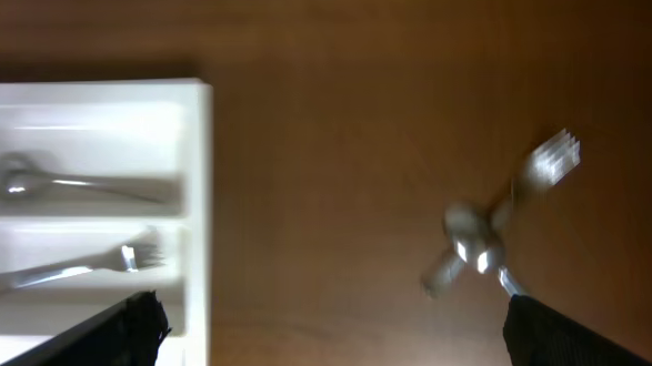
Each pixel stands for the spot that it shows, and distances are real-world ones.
1. Now find how far point x=405, y=176 is from point x=137, y=70.
It's about 28.7 cm.
2. Looking at this photo, what's the depth of point x=160, y=146?
It's about 35.4 cm away.
3. Is point x=137, y=70 less than 70 cm out from the lens? True or false?
True.
4. How far from the camera would you say point x=405, y=176 is?
Point x=405, y=176 sits about 34.7 cm away.
